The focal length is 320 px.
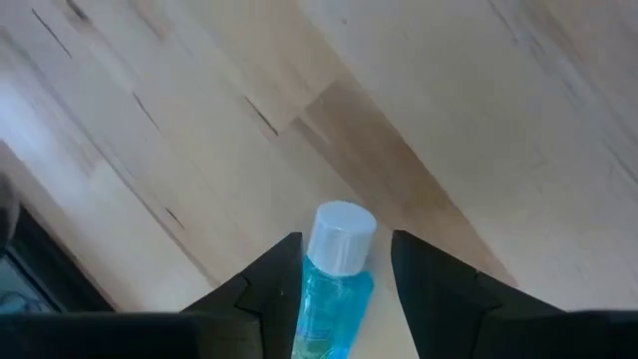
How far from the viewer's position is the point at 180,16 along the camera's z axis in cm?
12.8

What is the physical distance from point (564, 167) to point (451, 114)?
0.038m

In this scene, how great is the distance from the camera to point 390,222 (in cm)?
12.6

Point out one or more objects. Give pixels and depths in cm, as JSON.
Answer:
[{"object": "small blue bottle", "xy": [331, 290], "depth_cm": 12.4}]

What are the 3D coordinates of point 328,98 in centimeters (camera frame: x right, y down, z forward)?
(0.3, -3.1, 11.8)

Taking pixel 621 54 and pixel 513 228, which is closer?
pixel 621 54

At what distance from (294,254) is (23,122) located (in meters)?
0.203

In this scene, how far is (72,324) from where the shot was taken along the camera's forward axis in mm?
34

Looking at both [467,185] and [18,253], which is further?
[18,253]

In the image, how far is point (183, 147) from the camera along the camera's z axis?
0.493ft

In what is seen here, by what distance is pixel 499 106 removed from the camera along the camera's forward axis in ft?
0.327

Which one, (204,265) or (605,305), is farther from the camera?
(204,265)

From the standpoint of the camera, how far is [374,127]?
0.380 ft

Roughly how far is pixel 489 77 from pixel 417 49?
0.078ft

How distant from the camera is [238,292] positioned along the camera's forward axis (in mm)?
64

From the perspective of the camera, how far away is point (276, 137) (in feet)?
0.430

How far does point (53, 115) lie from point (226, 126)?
0.375 feet

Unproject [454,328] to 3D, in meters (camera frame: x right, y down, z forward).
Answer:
(0.028, 0.031, 0.068)
